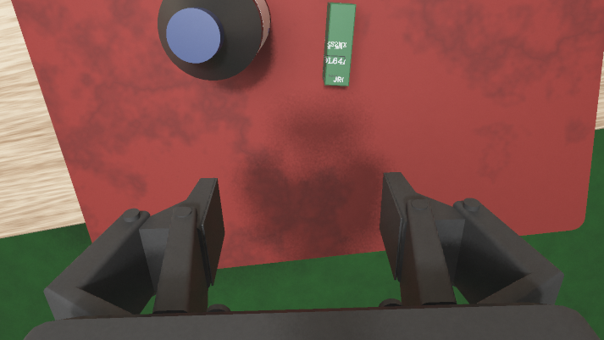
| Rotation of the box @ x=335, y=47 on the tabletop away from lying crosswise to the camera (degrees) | 87 deg |
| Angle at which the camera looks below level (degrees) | 66 deg |
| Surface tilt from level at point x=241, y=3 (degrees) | 54 deg |
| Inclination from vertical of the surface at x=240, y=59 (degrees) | 36 deg |
